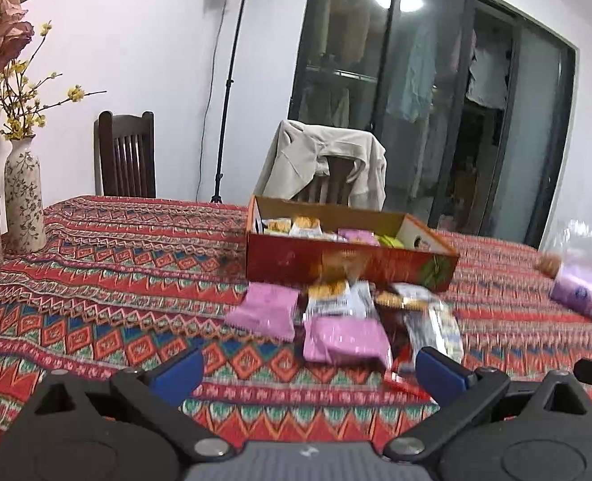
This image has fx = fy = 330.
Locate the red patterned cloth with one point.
(112, 256)

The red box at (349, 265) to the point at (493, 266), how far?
1.4 ft

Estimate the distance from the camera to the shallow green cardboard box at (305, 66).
can't see any shallow green cardboard box

